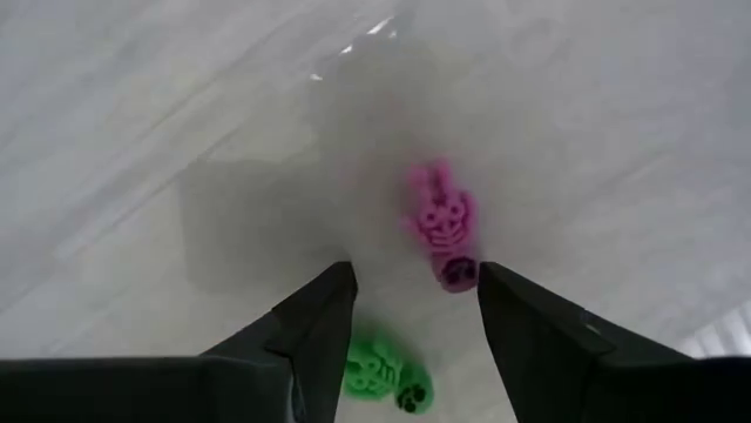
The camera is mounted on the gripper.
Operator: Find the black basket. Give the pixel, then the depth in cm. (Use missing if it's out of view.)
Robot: missing
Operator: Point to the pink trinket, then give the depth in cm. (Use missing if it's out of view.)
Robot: [444, 223], 9.9 centimetres
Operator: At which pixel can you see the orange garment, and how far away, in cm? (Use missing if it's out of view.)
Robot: missing
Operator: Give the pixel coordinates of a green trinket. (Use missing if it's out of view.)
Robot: [385, 378]
